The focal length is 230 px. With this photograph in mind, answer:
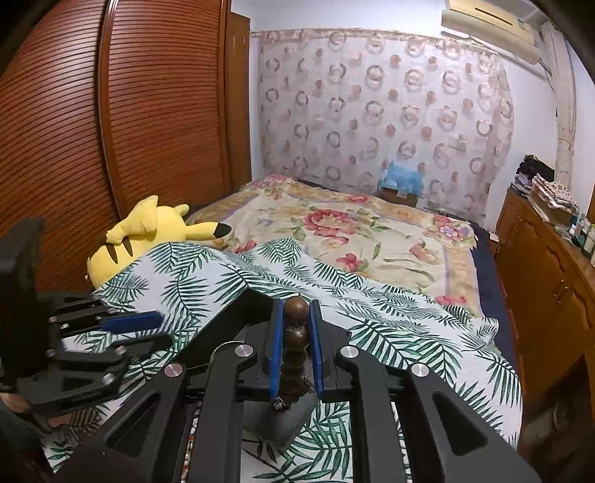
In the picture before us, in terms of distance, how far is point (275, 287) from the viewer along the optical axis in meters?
0.332

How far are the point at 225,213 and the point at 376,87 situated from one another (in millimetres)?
1548

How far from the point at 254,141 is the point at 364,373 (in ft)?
8.058

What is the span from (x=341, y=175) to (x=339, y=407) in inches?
79.27

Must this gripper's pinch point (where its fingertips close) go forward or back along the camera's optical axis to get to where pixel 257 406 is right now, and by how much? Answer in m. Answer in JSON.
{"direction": "forward", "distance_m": 0.060}

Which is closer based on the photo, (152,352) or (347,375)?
(347,375)

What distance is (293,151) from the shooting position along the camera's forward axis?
2051mm

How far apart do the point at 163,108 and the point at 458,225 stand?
1.624 m

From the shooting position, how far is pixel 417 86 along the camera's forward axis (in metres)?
1.260

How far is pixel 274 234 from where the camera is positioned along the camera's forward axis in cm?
98.3

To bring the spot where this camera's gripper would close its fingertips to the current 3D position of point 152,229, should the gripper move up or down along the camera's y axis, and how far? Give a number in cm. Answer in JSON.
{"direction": "up", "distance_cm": 10.5}

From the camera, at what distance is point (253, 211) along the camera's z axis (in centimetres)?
111.5

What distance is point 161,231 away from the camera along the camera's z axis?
64.4 centimetres

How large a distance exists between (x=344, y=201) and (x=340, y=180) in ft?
2.729

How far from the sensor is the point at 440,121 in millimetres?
1327

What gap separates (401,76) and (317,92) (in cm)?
74.9

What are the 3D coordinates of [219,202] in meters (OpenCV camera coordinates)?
(-0.401, -0.256, 1.142)

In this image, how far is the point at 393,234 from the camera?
3.273 feet

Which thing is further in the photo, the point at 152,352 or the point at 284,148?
the point at 284,148

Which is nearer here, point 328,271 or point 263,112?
point 328,271

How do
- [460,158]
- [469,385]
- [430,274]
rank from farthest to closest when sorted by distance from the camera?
[460,158]
[430,274]
[469,385]

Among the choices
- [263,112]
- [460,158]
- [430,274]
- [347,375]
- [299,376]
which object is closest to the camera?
[347,375]

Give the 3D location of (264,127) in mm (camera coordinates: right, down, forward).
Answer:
(-312, -1230, 2031)

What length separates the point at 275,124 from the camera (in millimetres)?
1970

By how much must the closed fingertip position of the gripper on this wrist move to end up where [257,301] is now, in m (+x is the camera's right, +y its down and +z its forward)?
(-0.045, 0.020, 0.122)

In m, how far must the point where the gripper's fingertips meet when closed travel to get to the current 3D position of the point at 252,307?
0.142

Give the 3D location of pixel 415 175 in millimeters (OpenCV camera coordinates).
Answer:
(986, -619, 1635)
